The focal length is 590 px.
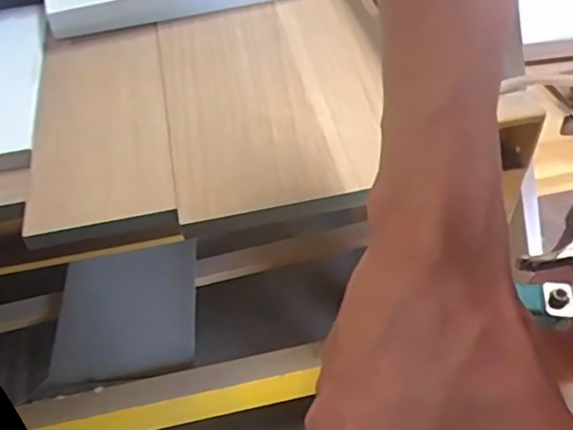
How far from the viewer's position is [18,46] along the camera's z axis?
1.899 ft

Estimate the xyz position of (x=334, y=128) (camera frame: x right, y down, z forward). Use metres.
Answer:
(0.037, -0.067, 0.454)

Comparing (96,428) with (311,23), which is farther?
(96,428)

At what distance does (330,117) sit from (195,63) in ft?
0.472

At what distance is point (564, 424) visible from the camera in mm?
194

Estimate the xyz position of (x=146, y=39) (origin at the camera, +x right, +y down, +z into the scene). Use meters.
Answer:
(-0.131, -0.163, 0.548)

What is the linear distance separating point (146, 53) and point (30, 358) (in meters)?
0.664

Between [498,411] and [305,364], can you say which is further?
[305,364]

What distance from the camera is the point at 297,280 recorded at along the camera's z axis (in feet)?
3.237

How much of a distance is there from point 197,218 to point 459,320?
231 millimetres

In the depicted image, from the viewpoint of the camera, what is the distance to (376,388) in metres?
0.216

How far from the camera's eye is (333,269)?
1.024 meters

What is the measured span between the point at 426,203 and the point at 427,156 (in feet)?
0.058

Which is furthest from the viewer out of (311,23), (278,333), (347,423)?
(278,333)

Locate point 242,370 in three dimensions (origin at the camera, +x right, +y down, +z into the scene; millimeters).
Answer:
(-57, 204, 771)

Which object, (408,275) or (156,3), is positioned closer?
(408,275)

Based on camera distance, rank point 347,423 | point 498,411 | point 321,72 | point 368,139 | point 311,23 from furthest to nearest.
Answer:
1. point 311,23
2. point 321,72
3. point 368,139
4. point 347,423
5. point 498,411

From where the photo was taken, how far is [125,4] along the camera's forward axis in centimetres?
53.0

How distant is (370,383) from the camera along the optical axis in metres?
0.218

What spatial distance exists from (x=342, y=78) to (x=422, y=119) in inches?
11.13

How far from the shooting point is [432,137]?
0.220m

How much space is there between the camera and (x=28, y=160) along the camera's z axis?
0.460 m

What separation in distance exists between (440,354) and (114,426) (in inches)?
26.54
